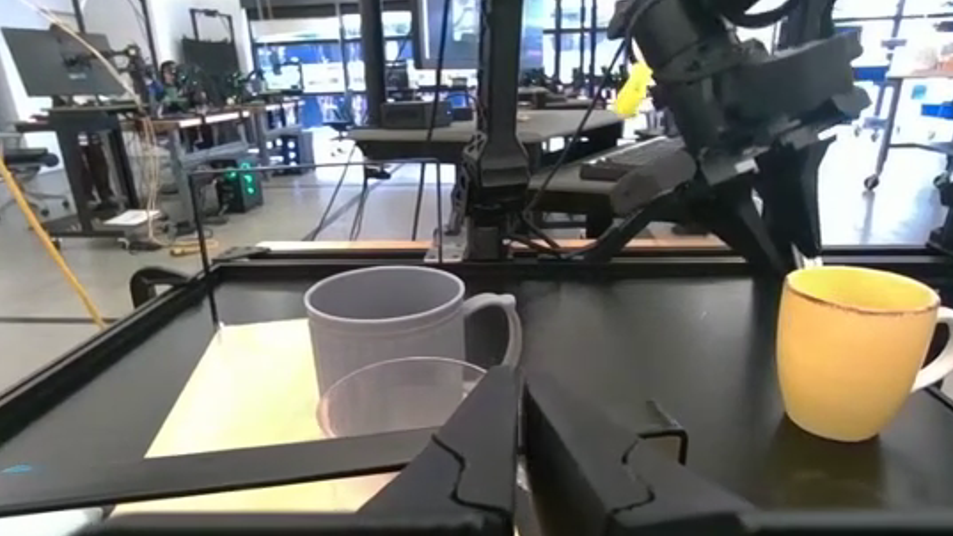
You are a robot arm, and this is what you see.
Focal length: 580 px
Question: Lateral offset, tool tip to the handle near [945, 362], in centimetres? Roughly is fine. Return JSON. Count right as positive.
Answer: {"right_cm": 32}

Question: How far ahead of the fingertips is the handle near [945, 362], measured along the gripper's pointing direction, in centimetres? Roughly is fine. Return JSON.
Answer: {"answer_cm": 26}

